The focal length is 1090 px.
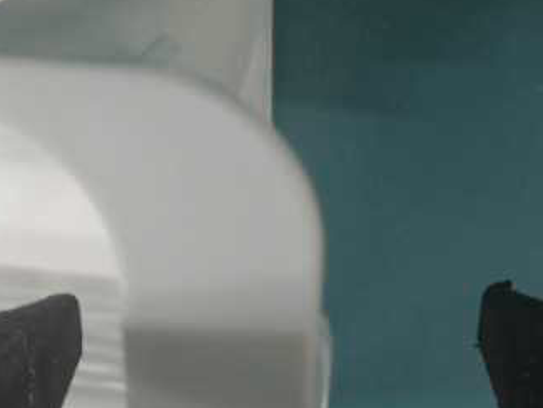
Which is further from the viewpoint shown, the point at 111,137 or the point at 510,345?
the point at 510,345

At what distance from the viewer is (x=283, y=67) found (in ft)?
0.67

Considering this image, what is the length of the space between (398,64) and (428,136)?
1.5 centimetres

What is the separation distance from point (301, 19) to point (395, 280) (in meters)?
0.06

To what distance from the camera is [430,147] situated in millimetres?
207

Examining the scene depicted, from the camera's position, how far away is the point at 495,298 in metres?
0.15

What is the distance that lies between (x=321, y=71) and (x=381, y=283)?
0.05m

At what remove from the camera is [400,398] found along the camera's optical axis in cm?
23.4

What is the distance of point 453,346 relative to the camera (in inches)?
8.88

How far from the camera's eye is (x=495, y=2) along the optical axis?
194 mm

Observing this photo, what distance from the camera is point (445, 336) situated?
22.5cm

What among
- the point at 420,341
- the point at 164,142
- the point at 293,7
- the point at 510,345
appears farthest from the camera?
the point at 420,341

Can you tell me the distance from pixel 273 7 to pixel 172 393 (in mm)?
117

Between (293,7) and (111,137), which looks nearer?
(111,137)

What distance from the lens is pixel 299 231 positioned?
0.273 ft

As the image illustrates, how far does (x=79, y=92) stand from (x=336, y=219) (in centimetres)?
13.9

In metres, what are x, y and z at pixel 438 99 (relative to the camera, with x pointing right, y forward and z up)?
(0.031, 0.203, 0.019)

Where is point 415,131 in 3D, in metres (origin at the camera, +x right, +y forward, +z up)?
(0.027, 0.206, 0.014)

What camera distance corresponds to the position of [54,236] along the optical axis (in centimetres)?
22.9

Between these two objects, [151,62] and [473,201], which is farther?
[473,201]

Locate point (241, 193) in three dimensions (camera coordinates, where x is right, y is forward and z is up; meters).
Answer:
(-0.002, 0.082, 0.001)

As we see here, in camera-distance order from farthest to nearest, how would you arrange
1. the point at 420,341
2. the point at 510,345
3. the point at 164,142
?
the point at 420,341 → the point at 510,345 → the point at 164,142
